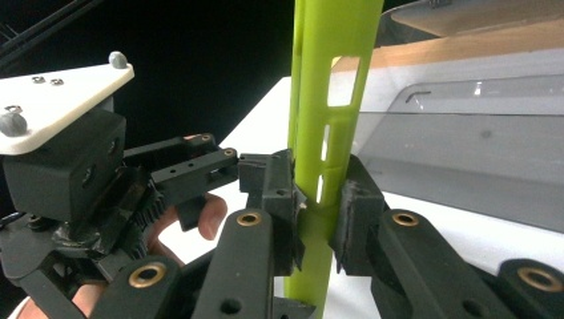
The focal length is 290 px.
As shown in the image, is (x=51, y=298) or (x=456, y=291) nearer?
(x=456, y=291)

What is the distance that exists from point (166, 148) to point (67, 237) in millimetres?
68

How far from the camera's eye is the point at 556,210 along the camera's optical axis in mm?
189

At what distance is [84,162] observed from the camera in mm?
121

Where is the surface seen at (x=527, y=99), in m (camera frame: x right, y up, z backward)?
(0.223, 0.054, -0.261)

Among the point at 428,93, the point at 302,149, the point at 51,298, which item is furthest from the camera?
the point at 428,93

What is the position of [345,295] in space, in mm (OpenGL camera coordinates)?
(49, -106, -222)

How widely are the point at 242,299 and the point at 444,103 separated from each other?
33.1 cm

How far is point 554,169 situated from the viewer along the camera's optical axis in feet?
0.683

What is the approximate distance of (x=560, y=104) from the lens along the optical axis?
241mm

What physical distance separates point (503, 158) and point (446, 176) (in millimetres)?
44

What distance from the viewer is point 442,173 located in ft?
0.829

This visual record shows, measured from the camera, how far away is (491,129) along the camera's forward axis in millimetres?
258

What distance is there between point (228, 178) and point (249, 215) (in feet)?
0.332

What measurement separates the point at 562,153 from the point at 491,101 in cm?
8.5

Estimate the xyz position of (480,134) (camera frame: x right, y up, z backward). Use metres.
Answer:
(0.180, 0.022, -0.259)

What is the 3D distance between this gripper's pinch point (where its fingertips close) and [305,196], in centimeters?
2.7

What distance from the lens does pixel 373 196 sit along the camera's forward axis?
0.076 metres

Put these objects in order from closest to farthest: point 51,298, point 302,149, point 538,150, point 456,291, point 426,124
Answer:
1. point 456,291
2. point 302,149
3. point 51,298
4. point 538,150
5. point 426,124

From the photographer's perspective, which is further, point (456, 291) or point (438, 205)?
point (438, 205)

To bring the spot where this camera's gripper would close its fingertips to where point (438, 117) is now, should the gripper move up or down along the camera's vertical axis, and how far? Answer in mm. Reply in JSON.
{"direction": "up", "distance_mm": 50}

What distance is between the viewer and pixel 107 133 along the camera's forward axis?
0.134m

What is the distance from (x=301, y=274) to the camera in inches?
3.84

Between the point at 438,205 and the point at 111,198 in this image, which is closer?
the point at 111,198

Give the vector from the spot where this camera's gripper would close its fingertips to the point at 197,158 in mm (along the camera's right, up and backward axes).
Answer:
(-58, 7, -56)

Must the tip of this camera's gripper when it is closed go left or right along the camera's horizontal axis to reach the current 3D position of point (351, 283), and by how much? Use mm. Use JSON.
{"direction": "right", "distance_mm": 46}

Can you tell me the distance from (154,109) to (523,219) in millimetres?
821
